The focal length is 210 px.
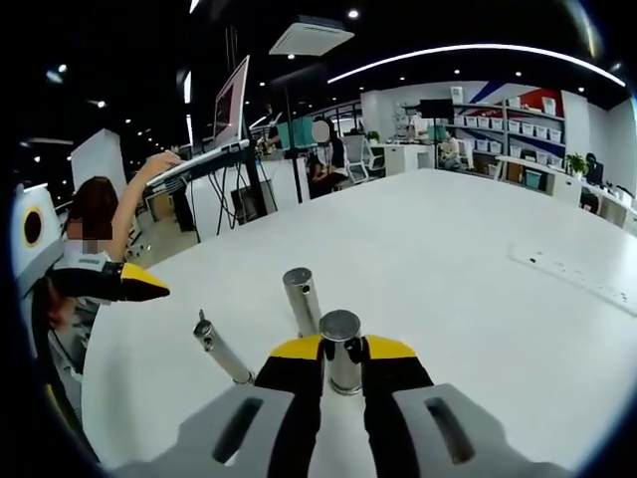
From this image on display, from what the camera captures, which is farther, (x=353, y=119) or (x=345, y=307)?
(x=353, y=119)

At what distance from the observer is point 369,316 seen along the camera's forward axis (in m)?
0.18

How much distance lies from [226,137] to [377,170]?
3.12 meters

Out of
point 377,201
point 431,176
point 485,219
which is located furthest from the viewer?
point 431,176

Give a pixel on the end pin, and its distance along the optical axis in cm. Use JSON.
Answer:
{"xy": [339, 335], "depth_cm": 9.6}

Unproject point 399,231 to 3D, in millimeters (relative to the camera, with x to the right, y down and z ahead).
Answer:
(108, -19, 322)

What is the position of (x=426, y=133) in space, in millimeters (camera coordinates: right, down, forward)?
(1860, -2143, 3409)

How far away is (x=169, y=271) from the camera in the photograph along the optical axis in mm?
284

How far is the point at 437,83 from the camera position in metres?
3.57

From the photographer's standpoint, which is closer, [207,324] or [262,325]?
[207,324]

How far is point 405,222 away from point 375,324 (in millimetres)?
229

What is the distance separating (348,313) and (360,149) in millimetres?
2514

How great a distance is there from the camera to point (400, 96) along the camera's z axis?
4.40 metres

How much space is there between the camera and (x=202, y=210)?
5.146 feet

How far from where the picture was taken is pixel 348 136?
2.35m

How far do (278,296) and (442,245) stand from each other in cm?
22.9

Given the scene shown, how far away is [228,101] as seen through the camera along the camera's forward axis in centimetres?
44.7

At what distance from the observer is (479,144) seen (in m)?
3.47
